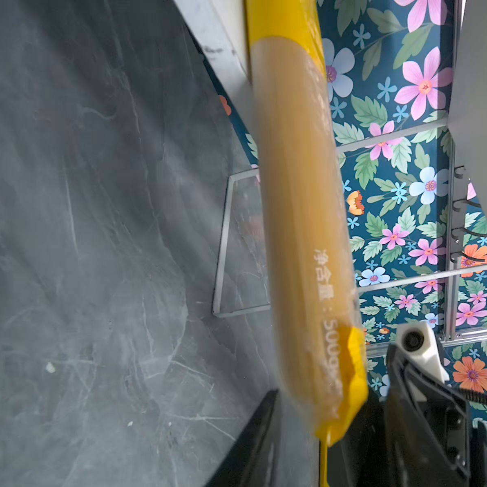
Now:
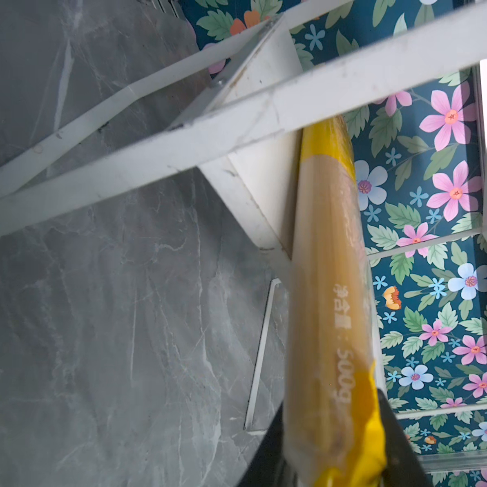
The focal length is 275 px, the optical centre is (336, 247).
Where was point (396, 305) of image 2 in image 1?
[359, 211]
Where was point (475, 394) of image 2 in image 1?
[424, 290]
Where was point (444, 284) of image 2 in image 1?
[406, 189]
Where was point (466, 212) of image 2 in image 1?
[433, 110]
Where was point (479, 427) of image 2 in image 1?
[425, 317]
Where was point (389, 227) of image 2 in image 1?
[354, 125]
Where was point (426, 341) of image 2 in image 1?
[385, 245]
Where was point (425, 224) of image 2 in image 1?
[391, 123]
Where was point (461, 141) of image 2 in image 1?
[436, 21]
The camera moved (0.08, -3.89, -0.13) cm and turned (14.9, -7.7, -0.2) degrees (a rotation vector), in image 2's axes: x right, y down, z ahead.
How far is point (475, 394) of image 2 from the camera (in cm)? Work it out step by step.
Match in image 1: (424, 290)
Lens distortion: small, but non-square pixels can throw off triangulation
Estimated depth ≈ 73.3 cm
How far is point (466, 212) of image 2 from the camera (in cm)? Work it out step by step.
Match in image 1: (433, 110)
Lens distortion: small, but non-square pixels can throw off triangulation
Estimated depth ≈ 51.7 cm
